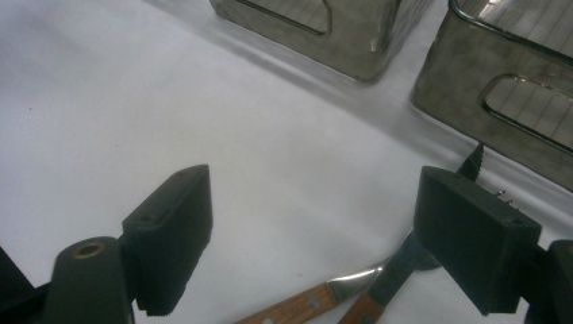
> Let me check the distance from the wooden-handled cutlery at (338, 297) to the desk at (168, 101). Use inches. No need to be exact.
7 inches
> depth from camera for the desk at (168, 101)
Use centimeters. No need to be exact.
22 centimeters
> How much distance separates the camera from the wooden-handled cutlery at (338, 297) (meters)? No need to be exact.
0.15 meters
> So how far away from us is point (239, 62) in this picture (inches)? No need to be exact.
9 inches
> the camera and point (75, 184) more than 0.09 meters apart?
Yes
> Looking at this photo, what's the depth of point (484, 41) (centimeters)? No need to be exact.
12 centimeters
